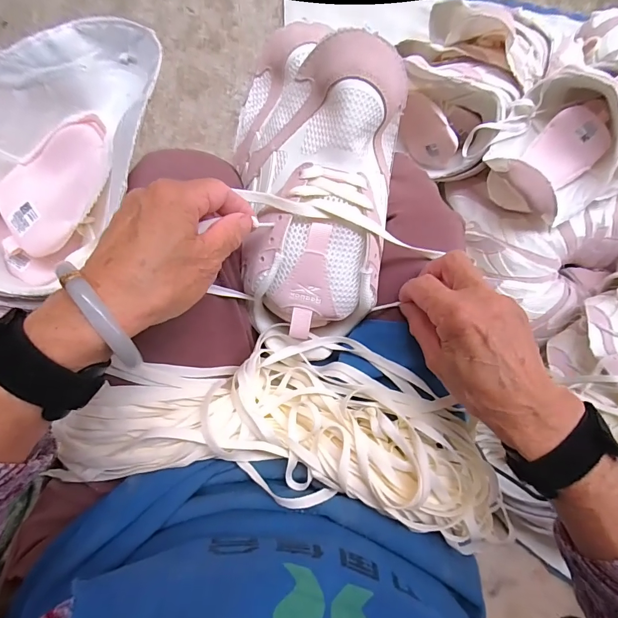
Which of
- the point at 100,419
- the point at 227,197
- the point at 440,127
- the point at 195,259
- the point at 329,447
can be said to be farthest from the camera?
the point at 440,127

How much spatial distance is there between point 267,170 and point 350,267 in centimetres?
10.0

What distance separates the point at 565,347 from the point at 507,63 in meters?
0.446

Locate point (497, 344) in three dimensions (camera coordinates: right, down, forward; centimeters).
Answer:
(11.8, 2.2, 24.3)

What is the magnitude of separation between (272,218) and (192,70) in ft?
1.961

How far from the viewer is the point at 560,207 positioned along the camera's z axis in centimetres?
61.3

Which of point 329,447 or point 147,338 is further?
point 329,447

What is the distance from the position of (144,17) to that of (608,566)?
968 millimetres

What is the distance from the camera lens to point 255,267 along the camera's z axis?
0.969 feet

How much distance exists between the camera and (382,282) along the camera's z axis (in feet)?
1.079

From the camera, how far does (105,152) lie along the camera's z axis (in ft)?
1.021

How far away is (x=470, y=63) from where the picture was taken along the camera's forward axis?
61.8 cm

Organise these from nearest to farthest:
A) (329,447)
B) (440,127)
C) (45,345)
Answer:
(45,345)
(329,447)
(440,127)

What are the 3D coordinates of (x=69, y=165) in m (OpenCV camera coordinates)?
(-0.201, -0.120, 0.324)

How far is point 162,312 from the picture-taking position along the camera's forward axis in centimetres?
20.3

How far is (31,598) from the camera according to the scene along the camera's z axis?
0.260 m

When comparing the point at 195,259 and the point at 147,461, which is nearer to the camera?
the point at 195,259

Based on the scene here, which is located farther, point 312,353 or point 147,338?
point 312,353

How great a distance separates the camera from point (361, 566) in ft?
0.813

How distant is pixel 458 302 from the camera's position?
246mm

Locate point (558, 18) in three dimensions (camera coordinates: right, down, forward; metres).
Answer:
(0.526, -0.611, 0.825)

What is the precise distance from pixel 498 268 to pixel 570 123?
0.749ft

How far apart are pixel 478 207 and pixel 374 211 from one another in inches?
18.32
